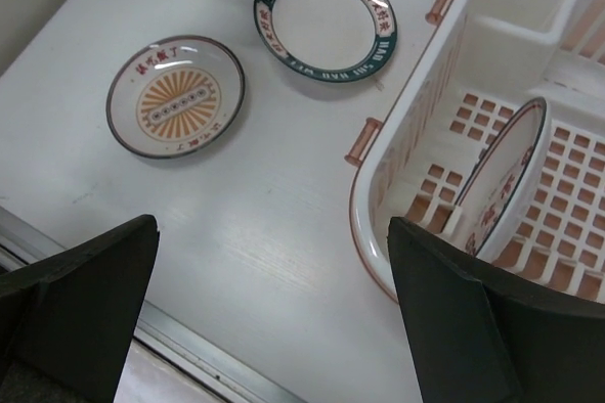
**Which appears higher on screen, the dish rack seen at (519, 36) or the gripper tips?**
the dish rack seen at (519, 36)

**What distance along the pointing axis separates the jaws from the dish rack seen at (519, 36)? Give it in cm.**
29.8

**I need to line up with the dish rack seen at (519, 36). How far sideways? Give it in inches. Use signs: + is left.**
-9.7

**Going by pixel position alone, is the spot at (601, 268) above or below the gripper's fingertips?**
below

